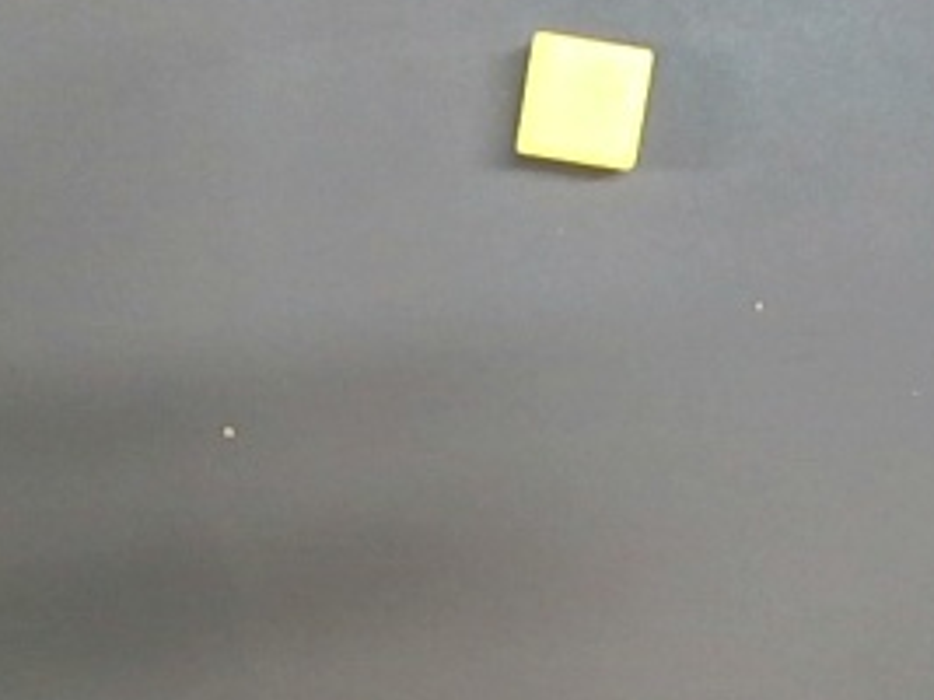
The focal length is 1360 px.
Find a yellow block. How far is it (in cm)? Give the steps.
Position in the image: (582, 85)
Opposite edges: (574, 164), (595, 40)
Apparent size = √((595 - 574)² + (164 - 40)²) = 126 px
True size ≈ 5.0 cm
Distance = focal length × true size / apparent size = 1360 × 5.0 / 126 = 54.0 cm
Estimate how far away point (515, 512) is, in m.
0.62
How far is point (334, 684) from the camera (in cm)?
63.2
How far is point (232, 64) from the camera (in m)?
0.59
